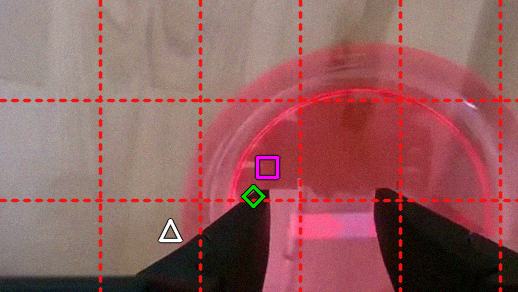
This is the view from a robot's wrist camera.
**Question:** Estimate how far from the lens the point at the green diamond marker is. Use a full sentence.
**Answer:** The estimated depth of the point at the green diamond marker from the camera is 9.8 cm.

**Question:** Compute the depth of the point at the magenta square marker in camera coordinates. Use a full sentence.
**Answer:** In this image, the depth of the point at the magenta square marker is roughly 15.7 cm.

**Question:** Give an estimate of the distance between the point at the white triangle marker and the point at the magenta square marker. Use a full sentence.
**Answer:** The distance of the point at the white triangle marker from the point at the magenta square marker is about 5.9 cm.

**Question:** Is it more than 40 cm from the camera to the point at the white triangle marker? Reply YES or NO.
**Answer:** NO

